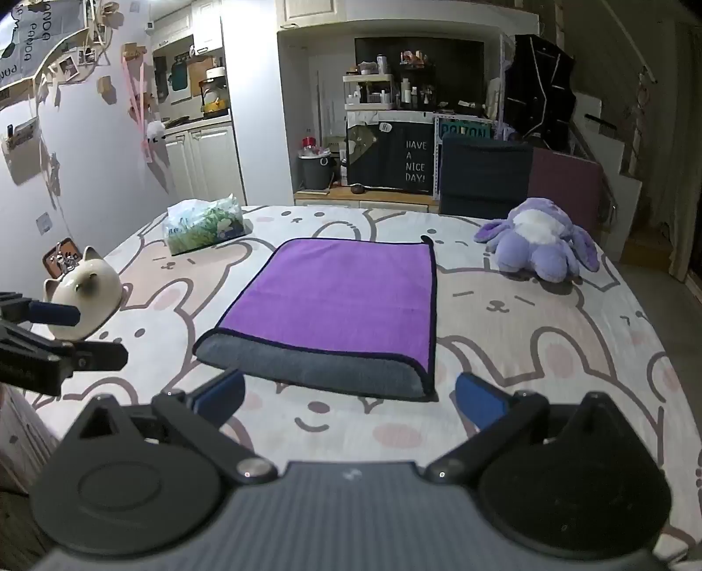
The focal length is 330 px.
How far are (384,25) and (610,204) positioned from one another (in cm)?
194.6

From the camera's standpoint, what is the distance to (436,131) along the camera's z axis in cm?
183.6

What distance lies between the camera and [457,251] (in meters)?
0.57

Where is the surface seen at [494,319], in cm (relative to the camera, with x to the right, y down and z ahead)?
(20.0, 2.9, 42.4)

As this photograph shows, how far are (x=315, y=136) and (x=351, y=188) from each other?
616 mm

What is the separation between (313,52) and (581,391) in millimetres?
2679

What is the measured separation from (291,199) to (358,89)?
3.135 ft

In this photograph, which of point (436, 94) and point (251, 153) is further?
point (251, 153)

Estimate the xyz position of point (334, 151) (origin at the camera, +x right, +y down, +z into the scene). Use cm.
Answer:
(-12.6, -111.7, 232.8)

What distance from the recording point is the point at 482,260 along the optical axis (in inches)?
21.51

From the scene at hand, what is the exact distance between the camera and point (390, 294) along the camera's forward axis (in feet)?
1.56

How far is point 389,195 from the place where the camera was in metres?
2.20

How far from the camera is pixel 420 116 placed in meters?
1.83

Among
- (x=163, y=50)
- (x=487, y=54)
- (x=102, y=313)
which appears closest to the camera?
(x=102, y=313)

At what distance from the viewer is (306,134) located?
2.30 m

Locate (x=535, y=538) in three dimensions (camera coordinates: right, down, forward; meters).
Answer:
(0.029, 0.037, 0.034)

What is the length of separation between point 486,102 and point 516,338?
2.21 meters

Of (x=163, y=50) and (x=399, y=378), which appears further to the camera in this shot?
(x=163, y=50)

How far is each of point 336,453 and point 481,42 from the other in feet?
8.36

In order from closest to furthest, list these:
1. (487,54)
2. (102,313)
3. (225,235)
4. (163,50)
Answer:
1. (102,313)
2. (225,235)
3. (487,54)
4. (163,50)

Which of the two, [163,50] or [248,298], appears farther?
[163,50]

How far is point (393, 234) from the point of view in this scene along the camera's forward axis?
63.6cm

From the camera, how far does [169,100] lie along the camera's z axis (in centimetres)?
244.0
